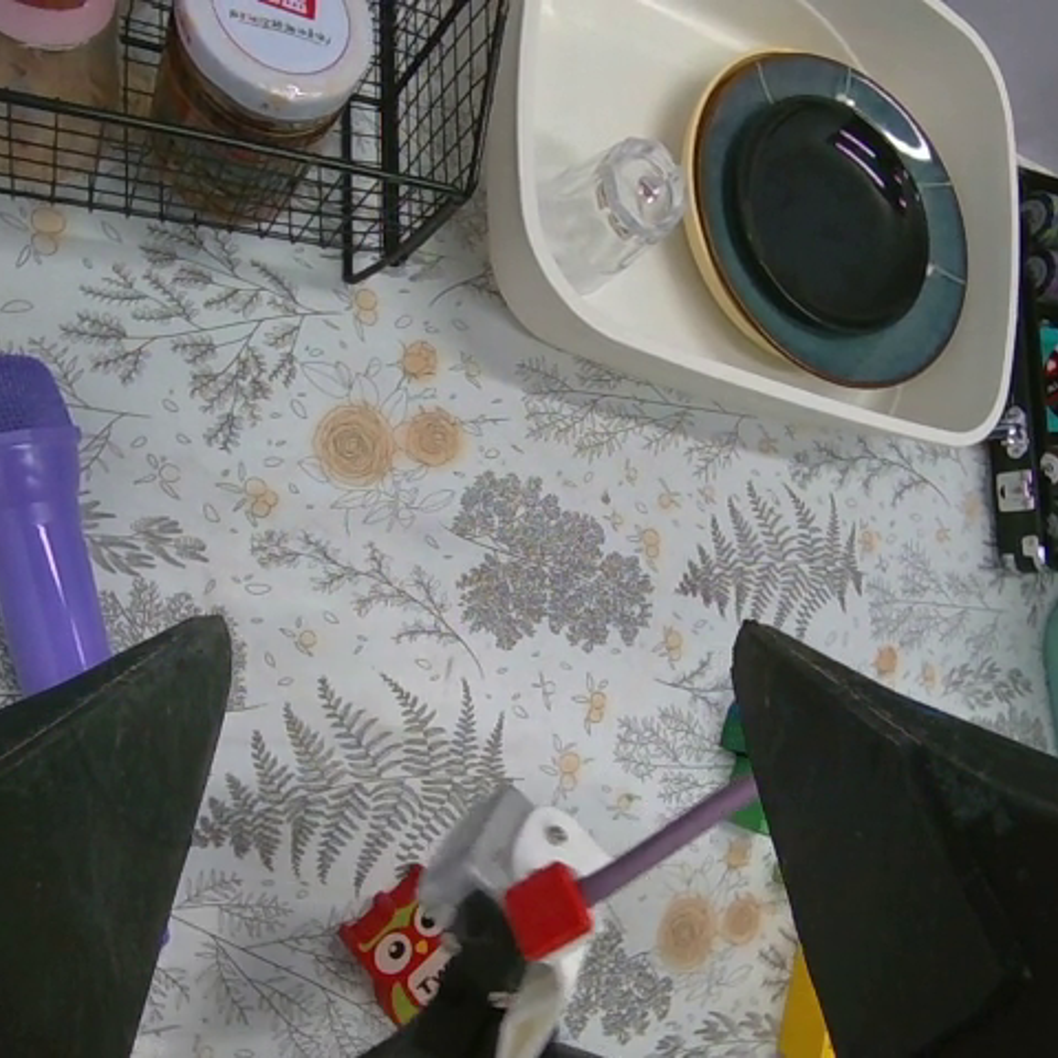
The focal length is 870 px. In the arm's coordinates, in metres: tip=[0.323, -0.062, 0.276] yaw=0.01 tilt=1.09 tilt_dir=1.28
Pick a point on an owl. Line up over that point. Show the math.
Owl: at (397, 937)
Spot straight below the gripper: (191, 644)
Gap right in the picture ≈ 0.092 m
Gap up in the picture ≈ -0.130 m
Picture right, in the arm's axes = (cos(yaw), sin(yaw)) = (cos(0.01), sin(0.01)) = (1.000, 0.010)
Picture up, in the arm's axes = (-sin(yaw), cos(yaw)) = (-0.010, 1.000)
Move = gap right * picture right + gap up * picture up = 0.092 * (1.000, 0.010) + (-0.130) * (-0.010, 1.000) = (0.093, -0.129) m
Target = tip + move = (0.323, -0.062) + (0.093, -0.129) = (0.416, -0.191) m
Distance to move = sqrt(0.093^2 + (-0.129)^2) = 0.159 m
Lined up before the move (within 0.02 m)? 0.159 >= 0.02, so no
